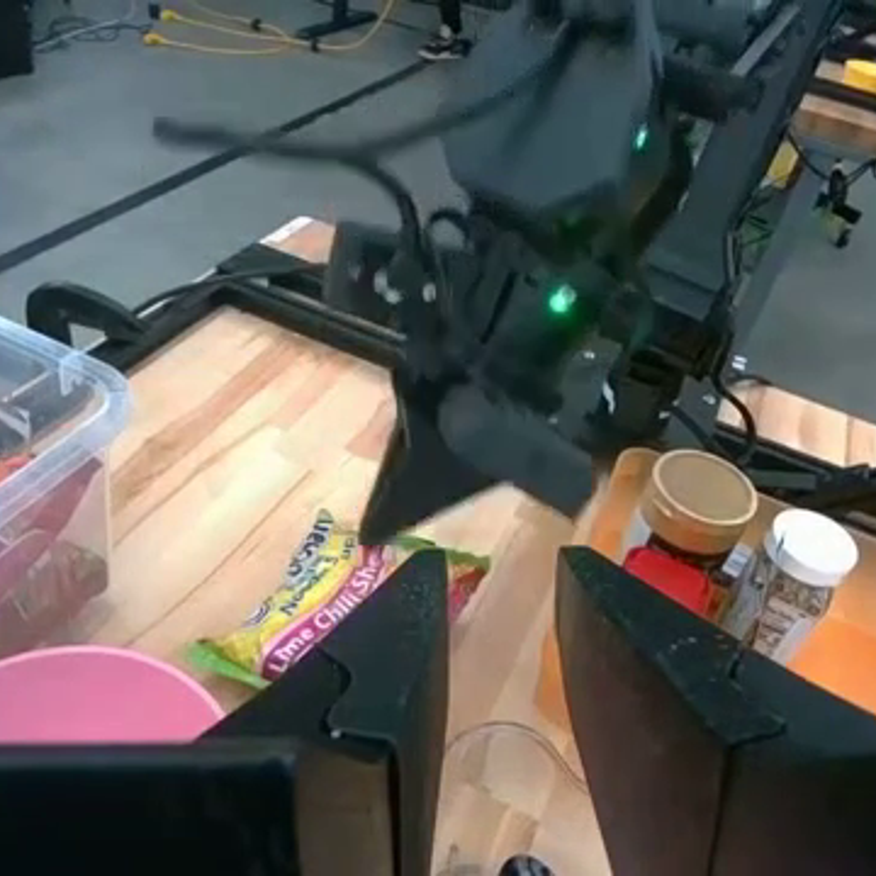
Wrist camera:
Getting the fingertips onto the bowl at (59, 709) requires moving 18.1 cm left, 17.5 cm down and 19.2 cm forward.
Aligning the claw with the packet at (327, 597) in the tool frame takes 7.5 cm left and 17.8 cm down.
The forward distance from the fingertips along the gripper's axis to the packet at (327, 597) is 29.4 cm.
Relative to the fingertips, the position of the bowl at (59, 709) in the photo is lower.
